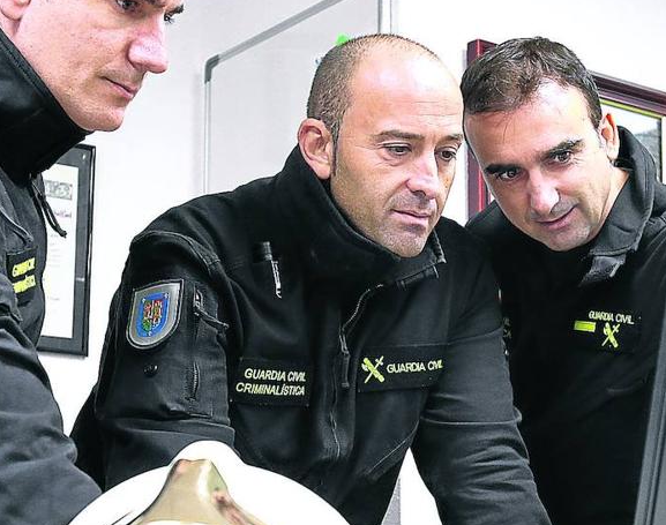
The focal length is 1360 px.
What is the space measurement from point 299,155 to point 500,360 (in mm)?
399

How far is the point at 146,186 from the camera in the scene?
314 cm

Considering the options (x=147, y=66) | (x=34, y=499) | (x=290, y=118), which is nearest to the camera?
(x=34, y=499)

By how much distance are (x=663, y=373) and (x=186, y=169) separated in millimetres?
2379

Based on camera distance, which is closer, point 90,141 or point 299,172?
point 299,172

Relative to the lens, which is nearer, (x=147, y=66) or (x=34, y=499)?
(x=34, y=499)

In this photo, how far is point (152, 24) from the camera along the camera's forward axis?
149cm

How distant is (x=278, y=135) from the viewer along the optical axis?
2.94m

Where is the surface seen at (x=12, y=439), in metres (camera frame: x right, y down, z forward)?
(-0.25, 0.14, 1.06)

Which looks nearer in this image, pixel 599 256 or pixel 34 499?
pixel 34 499

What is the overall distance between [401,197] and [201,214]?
0.27 meters

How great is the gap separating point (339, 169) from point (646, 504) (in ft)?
3.38

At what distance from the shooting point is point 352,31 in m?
2.78

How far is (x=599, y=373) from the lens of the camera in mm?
1920

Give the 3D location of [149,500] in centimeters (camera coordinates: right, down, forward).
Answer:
(-11, 14, 78)

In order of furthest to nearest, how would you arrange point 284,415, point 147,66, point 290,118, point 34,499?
point 290,118
point 284,415
point 147,66
point 34,499

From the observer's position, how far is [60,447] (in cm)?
107

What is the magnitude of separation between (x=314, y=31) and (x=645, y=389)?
1319mm

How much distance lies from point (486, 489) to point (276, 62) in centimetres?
147

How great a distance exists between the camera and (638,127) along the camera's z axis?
3.09 m

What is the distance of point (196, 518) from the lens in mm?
761

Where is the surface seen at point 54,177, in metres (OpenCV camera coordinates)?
(-0.59, -0.18, 2.97)

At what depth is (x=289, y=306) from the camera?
71.2 inches
